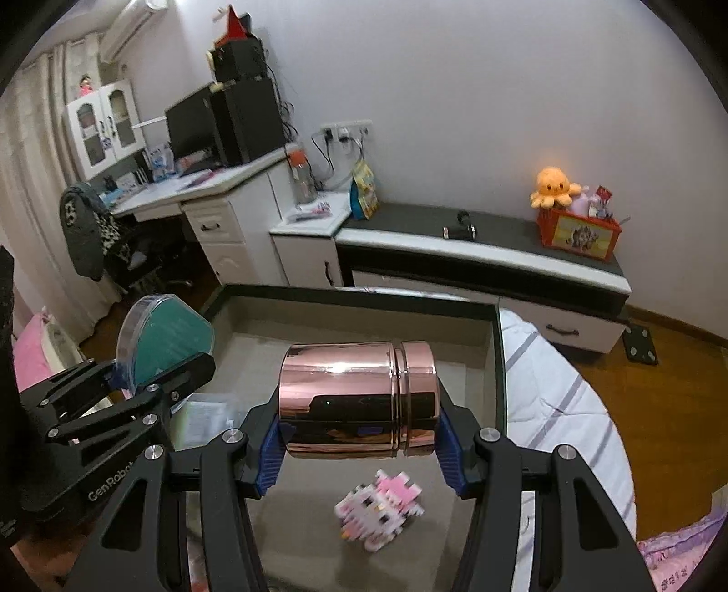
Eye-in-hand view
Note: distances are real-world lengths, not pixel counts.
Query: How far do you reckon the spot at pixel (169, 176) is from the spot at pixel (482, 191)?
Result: 200 cm
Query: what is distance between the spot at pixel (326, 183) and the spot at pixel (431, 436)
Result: 138 cm
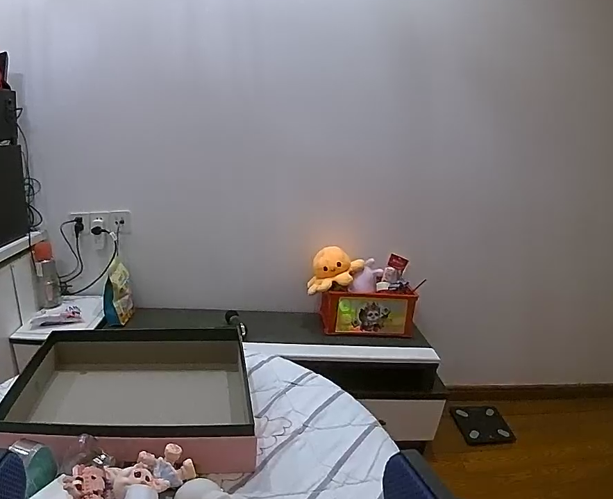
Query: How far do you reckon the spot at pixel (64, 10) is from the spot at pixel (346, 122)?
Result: 118 cm
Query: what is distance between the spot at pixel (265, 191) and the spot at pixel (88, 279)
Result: 78 cm
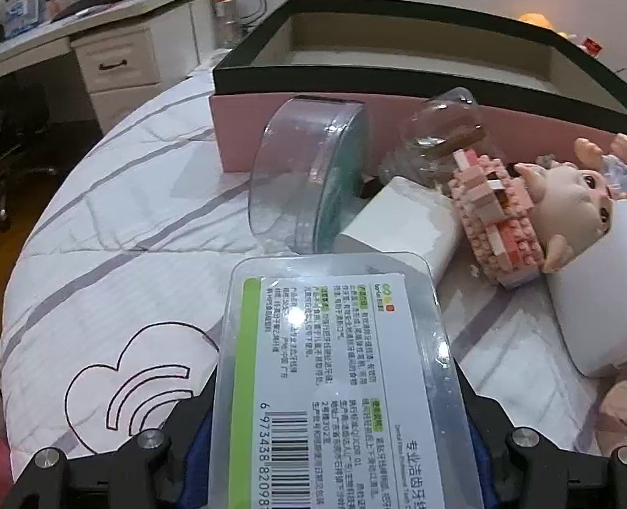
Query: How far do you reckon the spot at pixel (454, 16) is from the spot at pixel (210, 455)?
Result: 40 cm
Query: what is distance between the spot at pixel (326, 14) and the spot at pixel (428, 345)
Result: 35 cm
